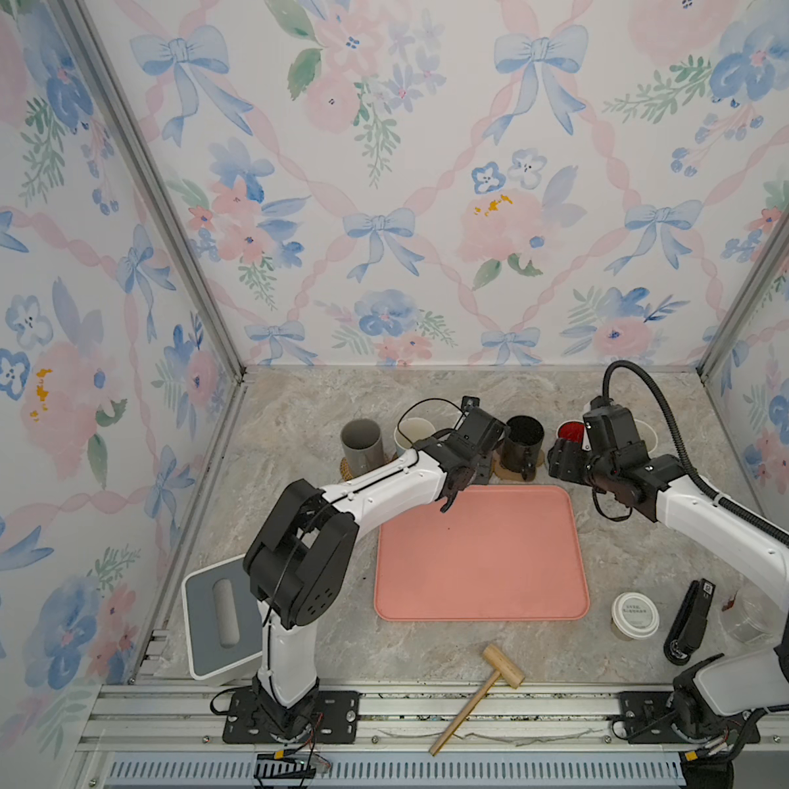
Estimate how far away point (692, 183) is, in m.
0.91
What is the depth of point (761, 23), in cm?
73.3
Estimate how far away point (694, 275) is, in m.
1.06
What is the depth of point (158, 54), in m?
0.76
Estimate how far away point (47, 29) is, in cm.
68.1
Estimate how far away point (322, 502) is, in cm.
52.4
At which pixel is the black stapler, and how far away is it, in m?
(686, 636), 0.795 m
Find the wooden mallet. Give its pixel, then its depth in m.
(508, 674), 0.780 m
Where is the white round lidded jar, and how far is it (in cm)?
(635, 615), 79.2 cm
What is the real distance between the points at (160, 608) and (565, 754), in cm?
73.7
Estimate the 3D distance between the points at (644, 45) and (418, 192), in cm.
42.5
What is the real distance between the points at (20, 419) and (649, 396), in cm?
117.2
